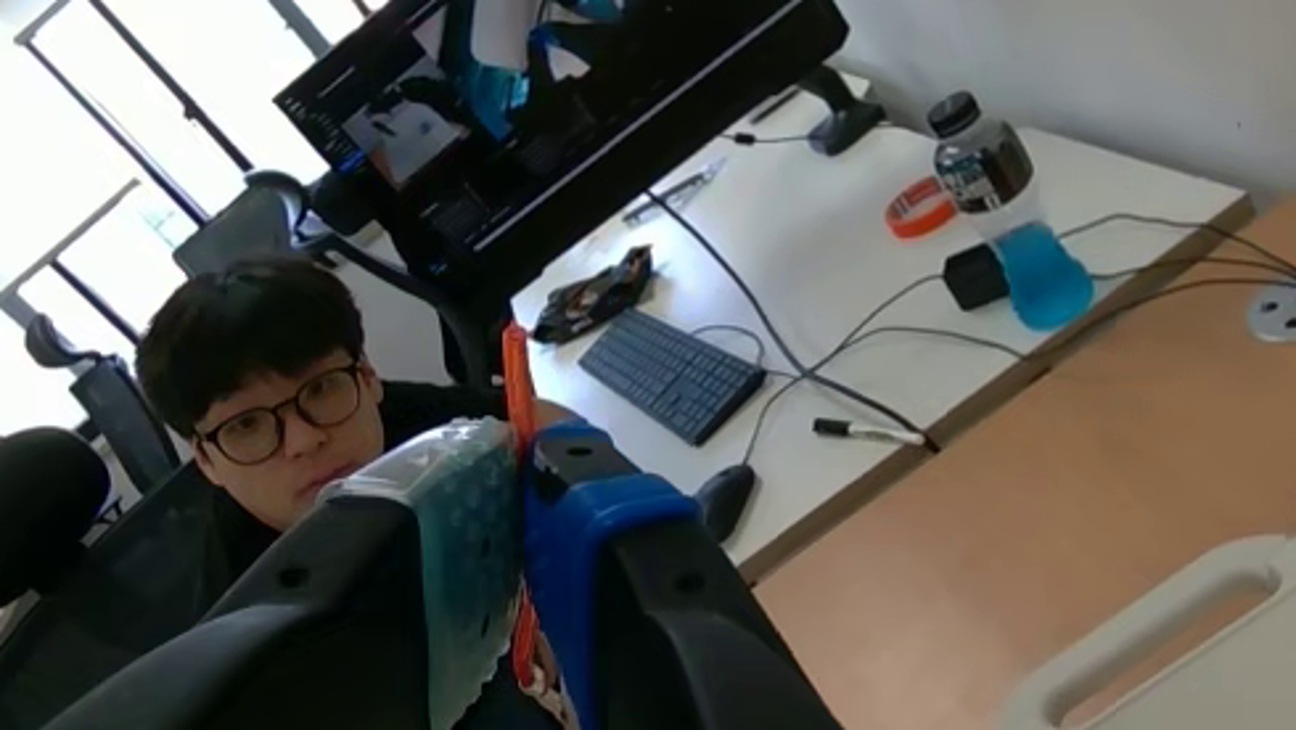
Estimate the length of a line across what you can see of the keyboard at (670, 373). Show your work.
Real size ≈ 11.8 cm
Edge pixels: (645, 411), (695, 336)
Size in the image = √((695 - 645)² + (411 - 336)²) = 90 px
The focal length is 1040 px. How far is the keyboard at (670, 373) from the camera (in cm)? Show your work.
Depth = focal length · real size / size in the image = 1040 · 11.8 / 90 = 136.4 cm
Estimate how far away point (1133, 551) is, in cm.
71.6
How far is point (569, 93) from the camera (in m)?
1.276
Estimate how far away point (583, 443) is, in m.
0.123
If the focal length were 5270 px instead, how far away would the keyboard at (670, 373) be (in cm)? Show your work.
Depth = focal length · real size / size in the image = 5270 · 11.8 / 90 = 691.0 cm
